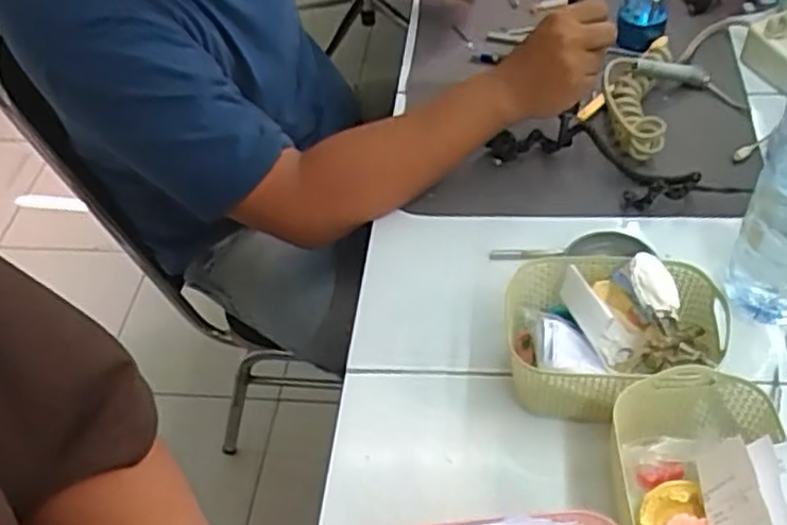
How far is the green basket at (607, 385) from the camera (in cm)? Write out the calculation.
Opposite edges: (506, 339), (729, 339)
Real span: about 18.7 cm
Apparent span = 729 - 506 = 223 px
Focal length: about 750 px
Depth = focal length * real span / apparent span = 750 * 18.7 / 223 = 62.9 cm
